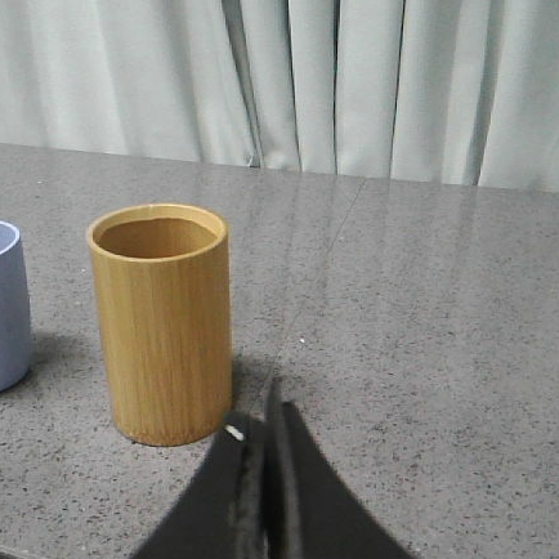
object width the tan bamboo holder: 3.0 in
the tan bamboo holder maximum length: 5.9 in
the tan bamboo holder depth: 14.0 in
